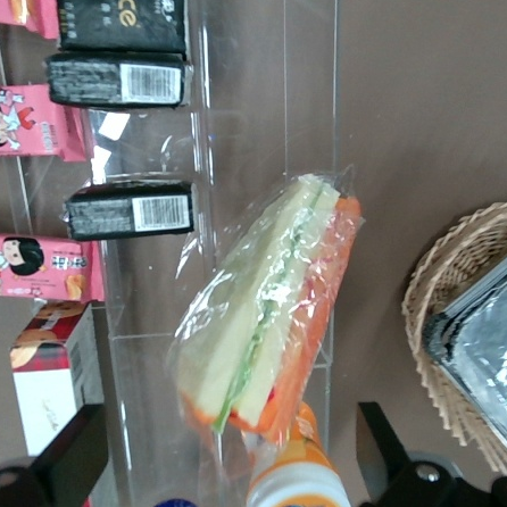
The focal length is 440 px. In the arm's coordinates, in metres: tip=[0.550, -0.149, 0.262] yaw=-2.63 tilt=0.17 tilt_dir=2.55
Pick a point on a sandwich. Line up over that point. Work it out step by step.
Sandwich: at (264, 318)
Where the gripper would land: (234, 376)
Gap right in the image ≈ 0.015 m
Gap up in the image ≈ 0.014 m
Image right, in the arm's axes = (cos(yaw), sin(yaw)) = (cos(-2.63), sin(-2.63)) = (-0.872, -0.490)
Image up, in the arm's axes = (-sin(yaw), cos(yaw)) = (0.490, -0.872)
Move = gap right · image right + gap up · image up = 0.015 · (-0.872, -0.490) + 0.014 · (0.490, -0.872) = (-0.006, -0.020) m
New position = tip + move = (0.550, -0.149) + (-0.006, -0.020) = (0.544, -0.169) m
Length of the move = √((-0.006)² + (-0.020)²) = 0.021 m
Already lined up (within 0.02 m)? 0.021 ≥ 0.02, so no
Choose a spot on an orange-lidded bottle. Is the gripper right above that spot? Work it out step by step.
Orange-lidded bottle: at (293, 501)
Where the gripper would land: (234, 376)
Gap right in the image ≈ 0.026 m
Gap up in the image ≈ -0.085 m
Image right, in the arm's axes = (cos(yaw), sin(yaw)) = (cos(-2.63), sin(-2.63)) = (-0.872, -0.490)
Image up, in the arm's axes = (-sin(yaw), cos(yaw)) = (0.490, -0.872)
Move = gap right · image right + gap up · image up = 0.026 · (-0.872, -0.490) + (-0.085) · (0.490, -0.872) = (-0.064, 0.061) m
New position = tip + move = (0.550, -0.149) + (-0.064, 0.061) = (0.486, -0.088) m
Length of the move = √((-0.064)² + 0.061²) = 0.088 m
Lined up (within 0.02 m)? 0.088 ≥ 0.02, so no
